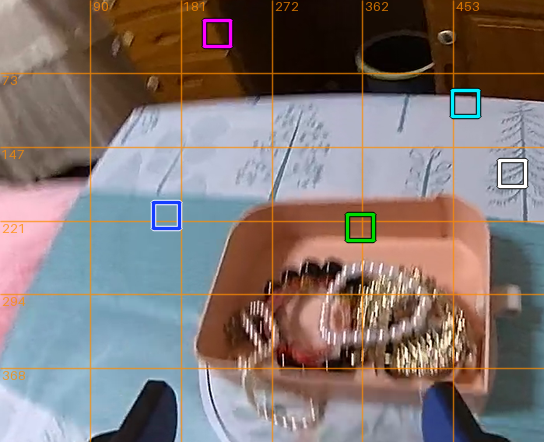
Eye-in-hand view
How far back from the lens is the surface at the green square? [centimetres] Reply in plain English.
The camera sees the surface at the green square at a depth of 33.7 centimeters.
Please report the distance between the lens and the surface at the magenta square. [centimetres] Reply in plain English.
Looking through the camera, the surface at the magenta square is about 110.8 centimeters away.
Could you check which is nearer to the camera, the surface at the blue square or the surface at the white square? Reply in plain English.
The nearer to the camera, of the surface at the blue square and the surface at the white square, is the surface at the white square.
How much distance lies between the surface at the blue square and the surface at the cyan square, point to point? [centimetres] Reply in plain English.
The distance separating the surface at the blue square and the surface at the cyan square is roughly 29.7 centimeters.
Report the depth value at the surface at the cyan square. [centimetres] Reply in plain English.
The camera is separated from the surface at the cyan square by 40.7 centimeters.
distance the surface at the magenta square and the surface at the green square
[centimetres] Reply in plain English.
Between the surface at the magenta square and the surface at the green square, the distance is 92.4 centimeters.
